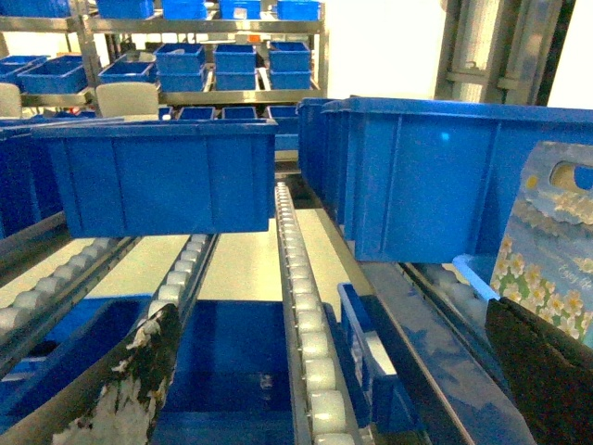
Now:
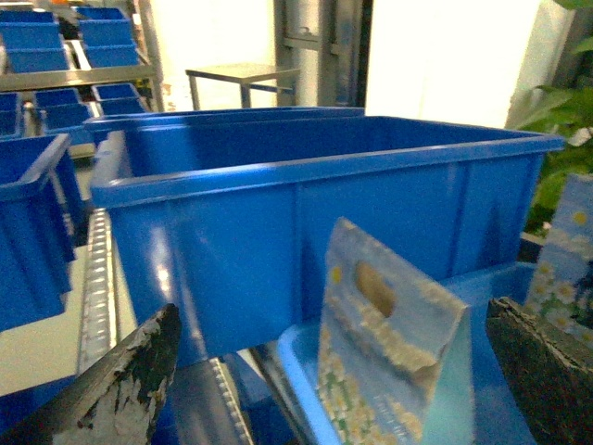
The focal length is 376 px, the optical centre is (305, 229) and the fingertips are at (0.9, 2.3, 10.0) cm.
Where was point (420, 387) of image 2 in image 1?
out of view
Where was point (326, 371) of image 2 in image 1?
[502, 275]
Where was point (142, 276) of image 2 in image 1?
[364, 172]
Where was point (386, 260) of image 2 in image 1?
[590, 152]
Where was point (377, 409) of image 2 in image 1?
[561, 277]
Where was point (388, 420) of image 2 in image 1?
[573, 279]
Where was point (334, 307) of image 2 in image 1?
[524, 213]
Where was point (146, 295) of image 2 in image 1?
[363, 189]
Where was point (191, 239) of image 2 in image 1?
[407, 151]
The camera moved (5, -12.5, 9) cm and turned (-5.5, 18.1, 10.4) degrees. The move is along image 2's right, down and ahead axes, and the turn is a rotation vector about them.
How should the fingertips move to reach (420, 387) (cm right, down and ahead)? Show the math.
Match in image 1: out of view, so can't triangulate
Depth ≈ 17.8 cm
Right of the camera = (x − centre x) × depth ÷ focal length = (420 − 305) × 17.8 ÷ 376 = 5.4 cm
Down from the camera = (y − centre y) × depth ÷ focal length = (387 − 229) × 17.8 ÷ 376 = 7.5 cm
Offset = (right, down, depth) − fingertips = (5.4, 7.5, 17.8) − (0.9, 2.3, 10.0) = (4.5, 5.2, 7.8) cm
Is that point where the fingertips would close? no
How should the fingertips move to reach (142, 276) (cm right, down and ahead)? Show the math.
Match in image 1: (364, 172)
Lens distortion: small
Without the rotation = (364, 172) rotated by (5.5, -18.1, -10.4) degrees = (230, 135)
Disparity in y = 135 − 276 = -141 px
Pixels from centre = 135 − 229 = -94 px
Depth = (focal length × move down − pixels from centre × move ahead) ÷ disparity = (376 × (-12.5) − (-94) × 9) ÷ (-141) = (-4700 − (-846)) ÷ (-141) = -3854 ÷ (-141) = 27.3 cm
Right of the camera ≈ -12.0 cm
Down from the camera ≈ 3.5 cm
Offset = (right, down, depth) − fingertips = (-12.0, 3.5, 27.3) − (0.9, 2.3, 10.0) = (-12.9, 1.2, 17.3) cm
Is that point where the fingertips would close? no
